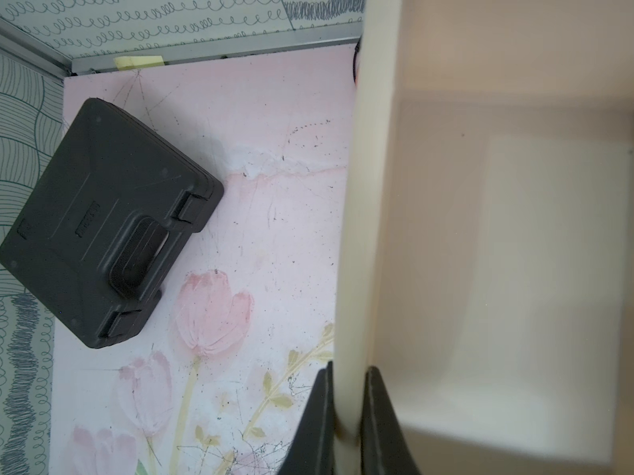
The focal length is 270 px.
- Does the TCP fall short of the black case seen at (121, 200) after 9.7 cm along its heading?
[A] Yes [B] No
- [A]
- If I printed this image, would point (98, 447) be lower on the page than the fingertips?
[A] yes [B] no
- [A]
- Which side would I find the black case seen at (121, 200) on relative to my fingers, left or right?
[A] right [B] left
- [B]
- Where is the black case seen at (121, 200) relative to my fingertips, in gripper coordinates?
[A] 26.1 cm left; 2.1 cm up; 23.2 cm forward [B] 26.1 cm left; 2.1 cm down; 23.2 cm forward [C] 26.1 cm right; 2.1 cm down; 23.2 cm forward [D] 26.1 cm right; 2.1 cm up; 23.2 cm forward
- [B]
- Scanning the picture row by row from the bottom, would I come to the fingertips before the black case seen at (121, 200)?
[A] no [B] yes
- [B]
